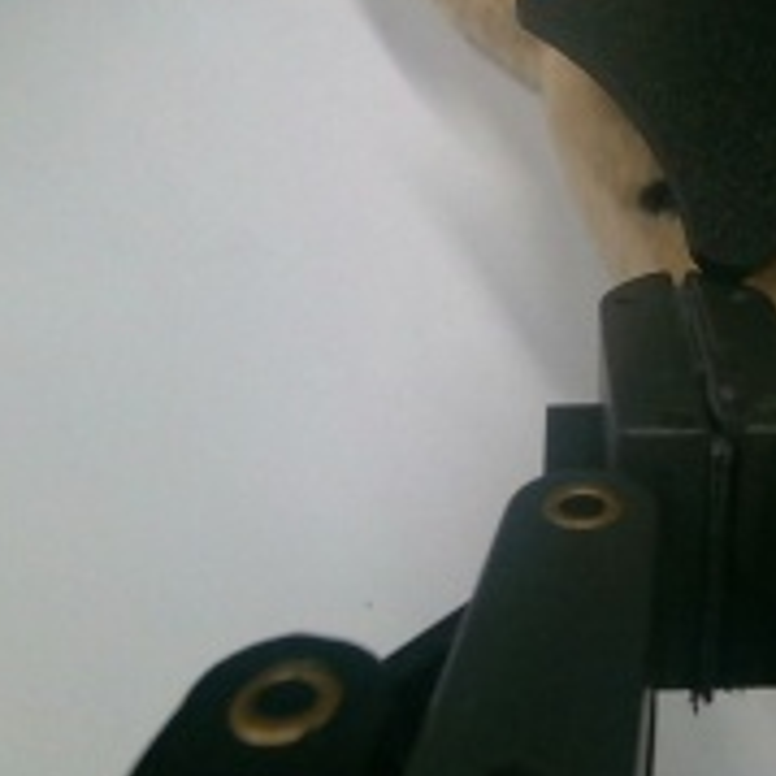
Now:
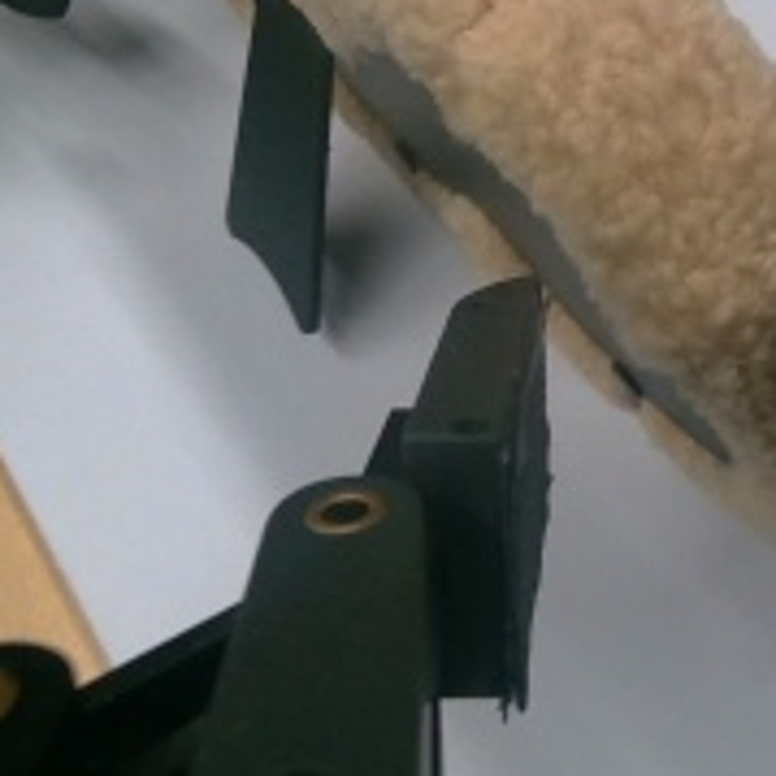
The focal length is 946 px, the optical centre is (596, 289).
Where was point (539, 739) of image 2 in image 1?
out of view
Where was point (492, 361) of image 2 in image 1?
on the gripper
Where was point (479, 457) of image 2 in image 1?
on the gripper
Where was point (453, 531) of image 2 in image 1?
on the gripper
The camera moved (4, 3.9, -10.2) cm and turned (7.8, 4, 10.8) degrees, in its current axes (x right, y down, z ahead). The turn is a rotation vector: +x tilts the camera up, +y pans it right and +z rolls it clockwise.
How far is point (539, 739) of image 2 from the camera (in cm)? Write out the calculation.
Same point in image 1: out of view, so can't triangulate
Estimated depth ≈ 18.3 cm
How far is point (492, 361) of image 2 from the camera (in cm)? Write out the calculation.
Same point in image 1: it moves with the camera, so can't triangulate
Estimated depth ≈ 8.5 cm
